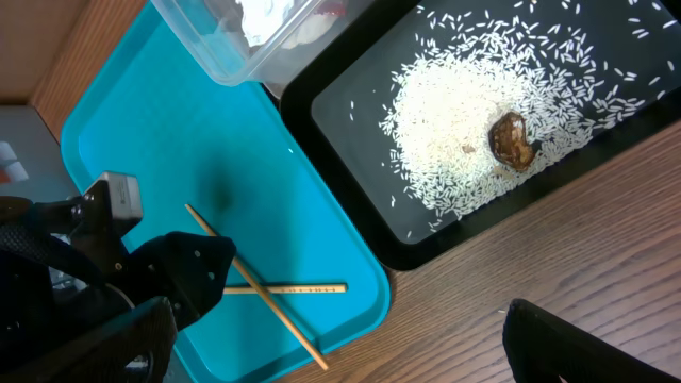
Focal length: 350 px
nearer the camera, the point at (234, 162) or the point at (597, 226) ... The point at (597, 226).
nearer the camera, the point at (204, 173) or the point at (465, 119) ... The point at (465, 119).
the point at (246, 201) distance from lens ... 37.4 cm.
